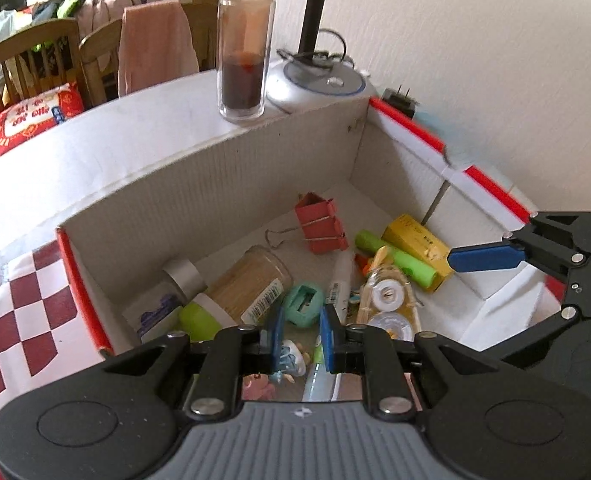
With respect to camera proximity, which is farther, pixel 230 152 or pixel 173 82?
pixel 173 82

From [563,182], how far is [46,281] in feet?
2.28

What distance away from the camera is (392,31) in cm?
49.3

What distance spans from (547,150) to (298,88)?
0.41 m

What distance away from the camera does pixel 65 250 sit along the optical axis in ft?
0.47

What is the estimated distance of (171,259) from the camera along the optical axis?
0.751 feet

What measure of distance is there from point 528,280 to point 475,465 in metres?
0.20

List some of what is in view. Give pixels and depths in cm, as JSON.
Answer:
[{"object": "counter", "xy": [105, 139], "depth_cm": 34.2}]

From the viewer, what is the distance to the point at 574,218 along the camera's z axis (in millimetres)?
143

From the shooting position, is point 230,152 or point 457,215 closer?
point 230,152

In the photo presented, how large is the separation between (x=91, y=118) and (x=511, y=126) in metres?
0.65

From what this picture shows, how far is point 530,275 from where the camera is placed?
191mm

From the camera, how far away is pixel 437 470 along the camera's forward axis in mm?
39

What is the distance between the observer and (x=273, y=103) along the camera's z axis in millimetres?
418

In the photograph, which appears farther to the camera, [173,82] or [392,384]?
[173,82]

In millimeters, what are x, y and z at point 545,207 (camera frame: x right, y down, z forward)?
(425, -55, 421)

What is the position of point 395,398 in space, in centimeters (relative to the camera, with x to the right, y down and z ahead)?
(2.2, 3.5, 6.2)

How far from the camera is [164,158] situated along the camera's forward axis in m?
0.34
